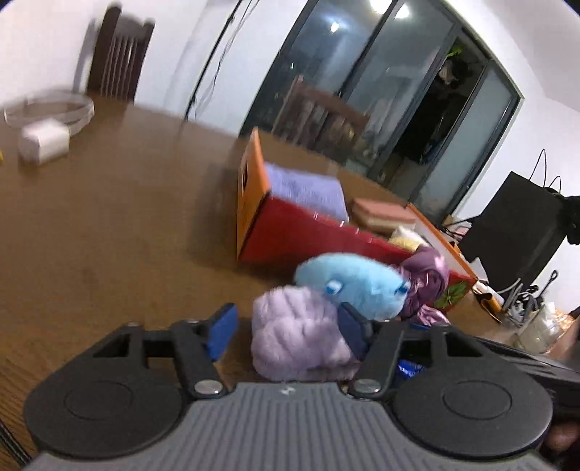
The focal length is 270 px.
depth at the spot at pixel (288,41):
1.49 m
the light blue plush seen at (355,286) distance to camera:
0.17 m
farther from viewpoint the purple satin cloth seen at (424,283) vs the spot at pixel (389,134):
The spot at pixel (389,134)
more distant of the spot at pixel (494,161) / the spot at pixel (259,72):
The spot at pixel (494,161)
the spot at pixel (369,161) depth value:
2.22 m
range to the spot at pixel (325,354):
0.14 m
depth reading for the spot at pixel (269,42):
1.44 m
